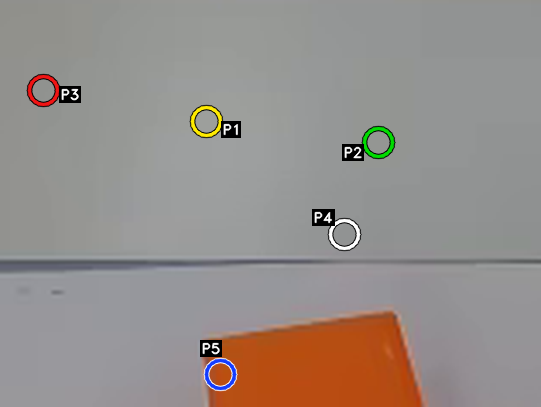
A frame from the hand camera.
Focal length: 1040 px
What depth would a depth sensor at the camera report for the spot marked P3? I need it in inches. 26.3 in
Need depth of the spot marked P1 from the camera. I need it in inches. 25.3 in
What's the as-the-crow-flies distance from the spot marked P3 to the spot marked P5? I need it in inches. 17.7 in
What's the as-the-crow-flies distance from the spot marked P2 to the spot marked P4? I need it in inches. 3.1 in
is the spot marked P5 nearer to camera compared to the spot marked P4 yes
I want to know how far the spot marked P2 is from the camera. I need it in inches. 24.6 in
